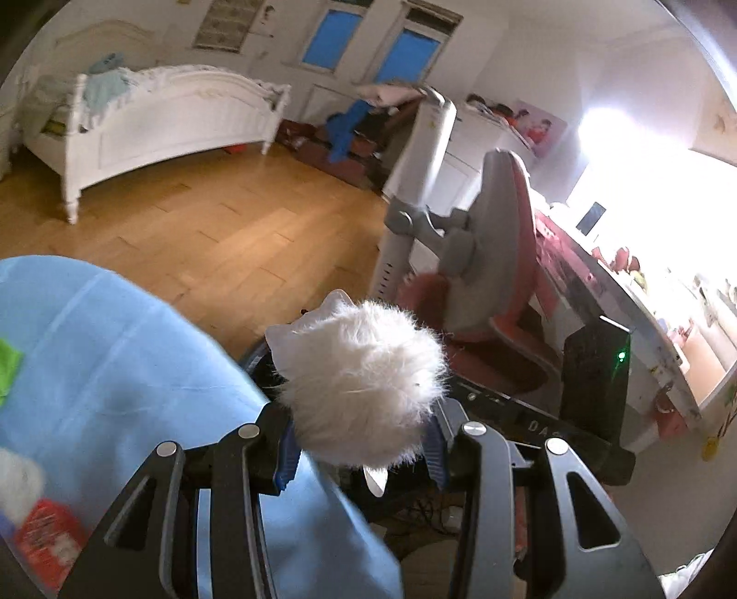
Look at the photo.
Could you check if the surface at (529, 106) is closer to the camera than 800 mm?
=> no
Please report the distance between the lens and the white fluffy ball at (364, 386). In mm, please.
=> 92 mm
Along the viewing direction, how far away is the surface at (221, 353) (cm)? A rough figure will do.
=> 19 cm
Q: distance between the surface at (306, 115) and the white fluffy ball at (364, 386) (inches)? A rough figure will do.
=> 140 in
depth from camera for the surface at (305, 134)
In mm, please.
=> 2648 mm
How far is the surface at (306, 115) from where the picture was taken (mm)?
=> 2730 mm
